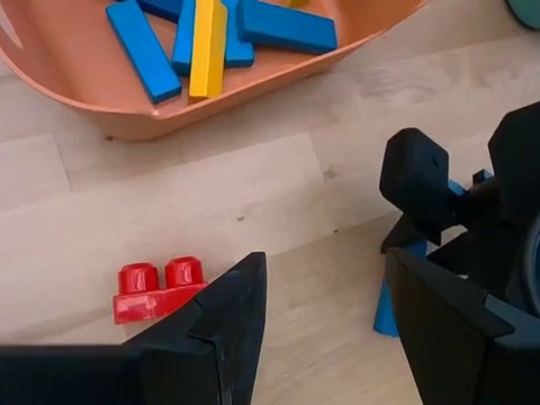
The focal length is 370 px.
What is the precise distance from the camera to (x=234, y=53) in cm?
29.2

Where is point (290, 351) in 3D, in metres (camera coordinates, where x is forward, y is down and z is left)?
(0.298, 0.123, -0.017)

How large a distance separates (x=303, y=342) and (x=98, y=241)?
0.179 metres

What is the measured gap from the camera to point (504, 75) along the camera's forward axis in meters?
0.392

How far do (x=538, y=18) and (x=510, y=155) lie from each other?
0.341m

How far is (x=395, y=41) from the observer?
35.6 centimetres

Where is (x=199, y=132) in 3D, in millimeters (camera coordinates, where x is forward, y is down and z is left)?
(296, -56, 56)

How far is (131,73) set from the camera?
0.935ft

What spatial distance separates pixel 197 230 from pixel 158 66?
0.416 feet

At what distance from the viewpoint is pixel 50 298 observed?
25.7 cm

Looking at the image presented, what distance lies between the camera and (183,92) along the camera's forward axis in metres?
0.293

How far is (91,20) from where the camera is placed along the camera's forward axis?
28.1 centimetres

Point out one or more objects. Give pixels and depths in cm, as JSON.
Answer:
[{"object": "red studded brick", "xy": [159, 289], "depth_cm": 25.0}]

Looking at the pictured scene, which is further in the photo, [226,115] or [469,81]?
[469,81]

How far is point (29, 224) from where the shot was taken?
0.258 m

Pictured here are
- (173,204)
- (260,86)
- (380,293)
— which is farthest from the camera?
(380,293)

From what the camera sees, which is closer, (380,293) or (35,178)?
(35,178)

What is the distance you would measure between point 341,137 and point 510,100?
0.713 ft
